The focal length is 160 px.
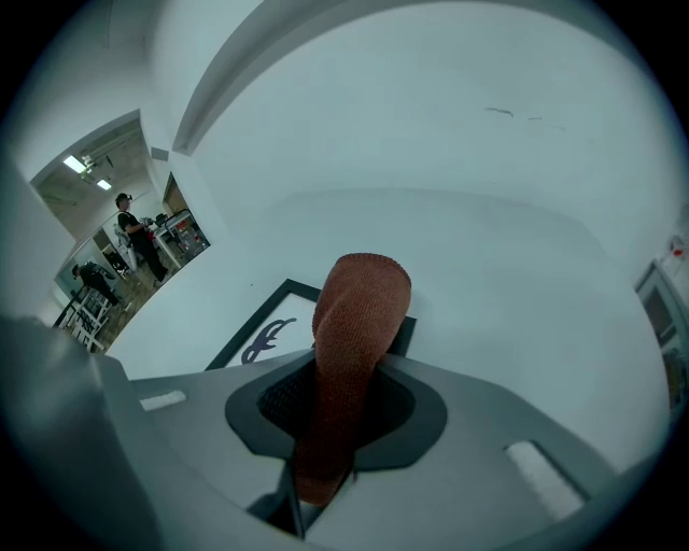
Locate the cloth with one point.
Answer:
(361, 313)

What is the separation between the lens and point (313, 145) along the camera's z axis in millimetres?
517

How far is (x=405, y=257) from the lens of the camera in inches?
8.09

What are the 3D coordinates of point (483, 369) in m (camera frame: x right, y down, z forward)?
(0.109, 0.077, 0.092)

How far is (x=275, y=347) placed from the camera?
14.3 centimetres

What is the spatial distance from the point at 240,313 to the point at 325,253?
0.472 ft

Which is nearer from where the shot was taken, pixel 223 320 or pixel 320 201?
pixel 223 320

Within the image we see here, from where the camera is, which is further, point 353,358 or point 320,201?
point 320,201

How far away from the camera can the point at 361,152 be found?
1.512 feet

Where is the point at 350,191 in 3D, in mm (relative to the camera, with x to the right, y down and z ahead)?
(19, -268, 511)

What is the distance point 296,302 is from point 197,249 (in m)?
2.421

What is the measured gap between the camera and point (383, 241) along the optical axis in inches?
9.48

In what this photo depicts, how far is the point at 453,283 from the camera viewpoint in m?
0.160

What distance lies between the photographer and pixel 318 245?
265 mm

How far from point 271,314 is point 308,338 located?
58 mm

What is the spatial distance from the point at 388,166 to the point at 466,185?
0.242 metres

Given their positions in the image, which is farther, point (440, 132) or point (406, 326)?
point (440, 132)

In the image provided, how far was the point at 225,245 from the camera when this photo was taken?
1.168 ft
